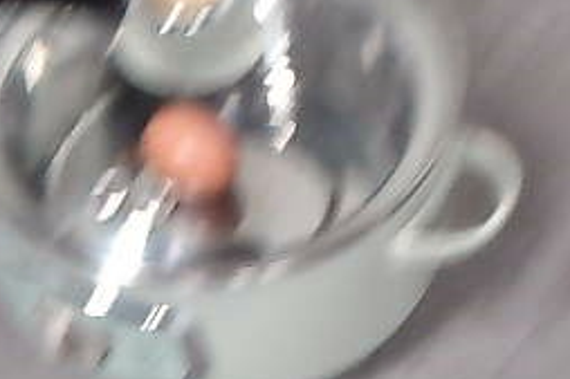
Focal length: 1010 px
If a gripper carried one of them right in front of its camera, which would leave more of the scene visible, the reddish-brown egg at (187,144) or the pot at (326,61)?
the reddish-brown egg
Would placing the reddish-brown egg at (187,144) require more free space than placing the pot at (326,61)?
no
Right or left: which direction should I push the reddish-brown egg at (187,144) to close its gap with the photo's centre line?
right
